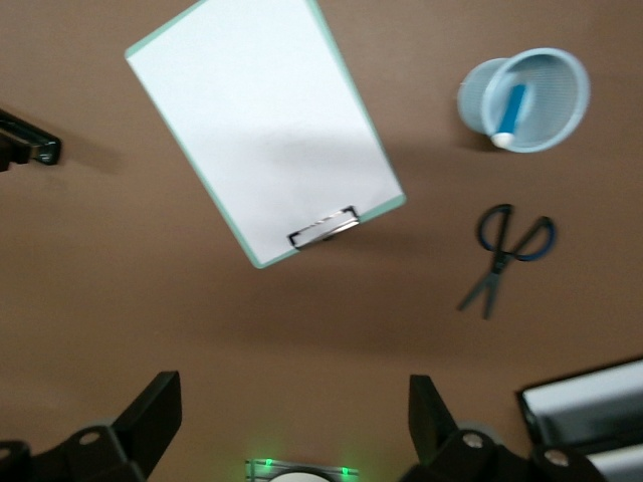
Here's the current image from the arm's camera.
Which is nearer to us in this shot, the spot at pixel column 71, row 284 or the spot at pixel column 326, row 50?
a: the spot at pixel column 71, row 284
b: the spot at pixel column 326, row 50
b
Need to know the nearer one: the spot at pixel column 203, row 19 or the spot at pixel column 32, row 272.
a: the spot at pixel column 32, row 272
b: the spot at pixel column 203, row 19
b
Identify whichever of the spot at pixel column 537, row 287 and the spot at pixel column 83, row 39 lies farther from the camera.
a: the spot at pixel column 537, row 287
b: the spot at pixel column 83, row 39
a
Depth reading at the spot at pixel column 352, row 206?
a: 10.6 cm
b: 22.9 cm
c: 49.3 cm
c
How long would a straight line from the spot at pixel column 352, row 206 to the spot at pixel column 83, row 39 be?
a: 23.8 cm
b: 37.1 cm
b
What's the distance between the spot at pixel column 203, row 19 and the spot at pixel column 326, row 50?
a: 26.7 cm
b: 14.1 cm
b
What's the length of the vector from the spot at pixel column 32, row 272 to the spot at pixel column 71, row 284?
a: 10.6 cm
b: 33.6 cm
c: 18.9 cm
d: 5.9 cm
d
